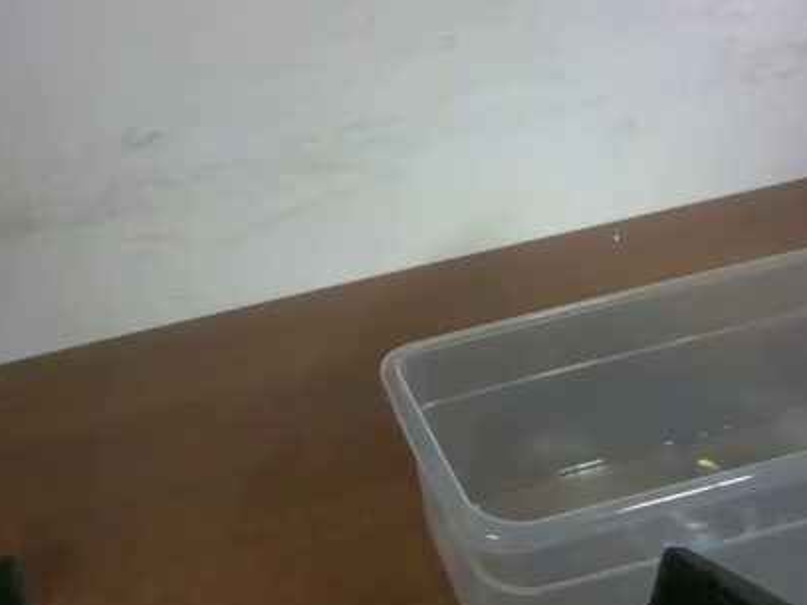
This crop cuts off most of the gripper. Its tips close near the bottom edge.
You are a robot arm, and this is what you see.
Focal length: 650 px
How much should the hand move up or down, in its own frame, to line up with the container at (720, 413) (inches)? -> down: 3.9 in
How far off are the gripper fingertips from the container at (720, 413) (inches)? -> 12.1 in
